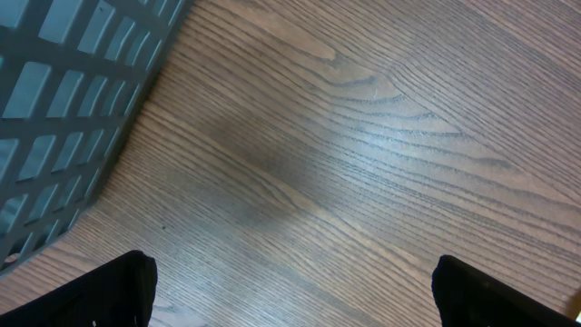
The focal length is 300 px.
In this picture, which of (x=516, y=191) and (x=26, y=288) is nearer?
(x=516, y=191)

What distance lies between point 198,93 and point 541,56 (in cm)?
30.3

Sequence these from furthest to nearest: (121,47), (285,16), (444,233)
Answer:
(444,233) > (285,16) > (121,47)

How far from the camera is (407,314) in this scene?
0.29m

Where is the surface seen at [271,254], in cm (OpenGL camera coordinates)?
(-1.9, -8.6, -28.1)

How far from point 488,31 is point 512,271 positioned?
0.729 feet

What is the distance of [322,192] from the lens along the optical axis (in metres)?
0.27

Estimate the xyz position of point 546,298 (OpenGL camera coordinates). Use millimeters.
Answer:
(245, -129, -281)

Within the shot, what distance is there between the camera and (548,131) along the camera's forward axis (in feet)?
0.86

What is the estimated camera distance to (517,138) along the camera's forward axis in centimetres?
26.3

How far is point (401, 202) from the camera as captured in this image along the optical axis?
0.27 m

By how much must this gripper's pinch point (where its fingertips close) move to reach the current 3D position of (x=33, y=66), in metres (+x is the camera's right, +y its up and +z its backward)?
(-0.106, 0.074, -0.025)

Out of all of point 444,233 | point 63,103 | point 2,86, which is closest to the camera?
point 2,86

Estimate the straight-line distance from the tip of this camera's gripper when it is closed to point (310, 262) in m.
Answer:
0.20

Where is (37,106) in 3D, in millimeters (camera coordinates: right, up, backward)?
(-117, 26, -134)

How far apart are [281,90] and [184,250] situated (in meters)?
0.18

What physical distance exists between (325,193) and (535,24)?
0.763 feet

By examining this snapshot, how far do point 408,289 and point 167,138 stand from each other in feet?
0.88

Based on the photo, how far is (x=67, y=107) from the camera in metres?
0.15

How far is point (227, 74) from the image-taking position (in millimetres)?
261

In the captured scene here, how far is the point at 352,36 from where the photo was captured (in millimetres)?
255

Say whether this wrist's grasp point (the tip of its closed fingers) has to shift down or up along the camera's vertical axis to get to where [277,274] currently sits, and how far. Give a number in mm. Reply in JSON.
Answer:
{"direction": "down", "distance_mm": 73}

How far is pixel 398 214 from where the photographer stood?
27.4 centimetres

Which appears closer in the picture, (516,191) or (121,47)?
(121,47)

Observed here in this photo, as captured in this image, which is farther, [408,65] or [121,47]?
[408,65]

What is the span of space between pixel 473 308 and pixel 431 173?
0.689ft

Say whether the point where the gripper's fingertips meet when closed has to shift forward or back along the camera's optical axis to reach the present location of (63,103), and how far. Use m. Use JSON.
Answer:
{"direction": "forward", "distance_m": 0.053}
